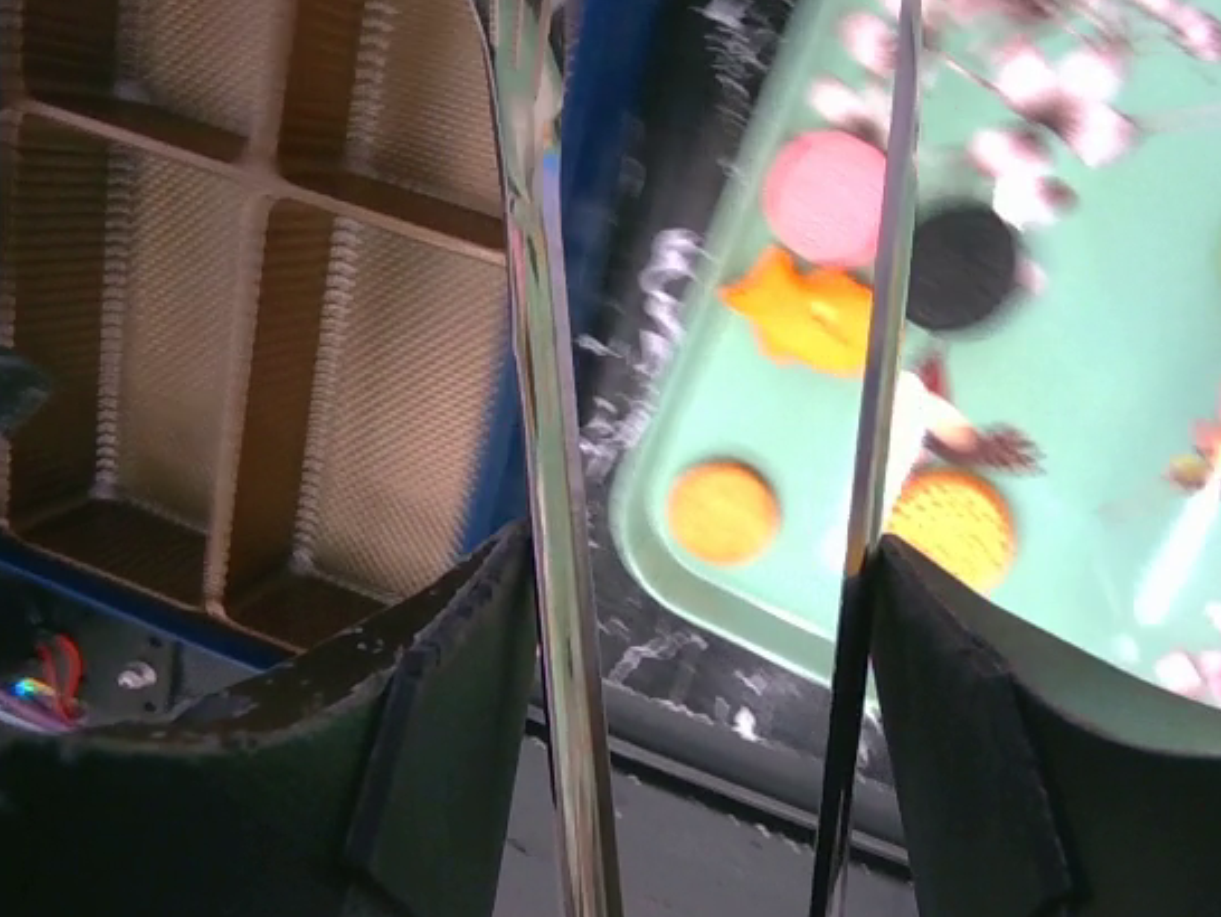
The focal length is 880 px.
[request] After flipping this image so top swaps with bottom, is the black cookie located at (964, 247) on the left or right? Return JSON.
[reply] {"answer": "right"}
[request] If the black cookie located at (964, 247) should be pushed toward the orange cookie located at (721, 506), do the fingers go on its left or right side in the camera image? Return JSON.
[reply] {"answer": "right"}
